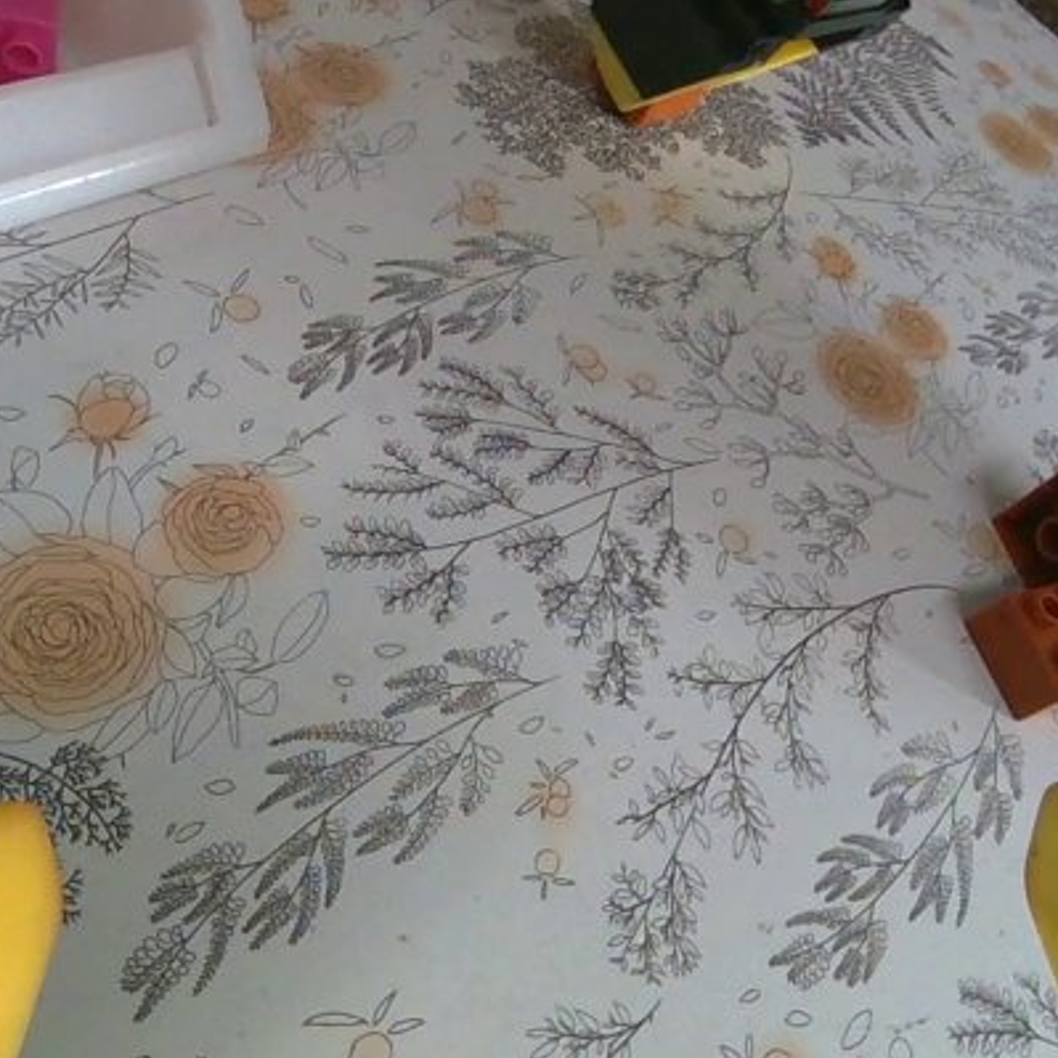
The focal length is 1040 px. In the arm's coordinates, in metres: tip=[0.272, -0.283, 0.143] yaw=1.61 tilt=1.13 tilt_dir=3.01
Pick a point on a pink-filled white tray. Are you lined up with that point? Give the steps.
Pink-filled white tray: pixel (9, 123)
Going straight down, the gripper lands at: (301, 1046)
Error right in the image ≈ -0.094 m
Error up in the image ≈ 0.165 m
Image right, in the arm's axes = (cos(yaw), sin(yaw)) = (cos(1.61), sin(1.61)) = (-0.039, 0.999)
Image up, in the arm's axes = (-sin(yaw), cos(yaw)) = (-0.999, -0.039)
Move = error right × image right + error up × image up = -0.094 × (-0.039, 0.999) + 0.165 × (-0.999, -0.039) = (-0.161, -0.100) m
Goal = tip + move = (0.272, -0.283) + (-0.161, -0.100) = (0.111, -0.383) m
Length of the move = √((-0.161)² + (-0.100)²) = 0.190 m
Lined up (within 0.02 m)? 0.190 ≥ 0.02, so no
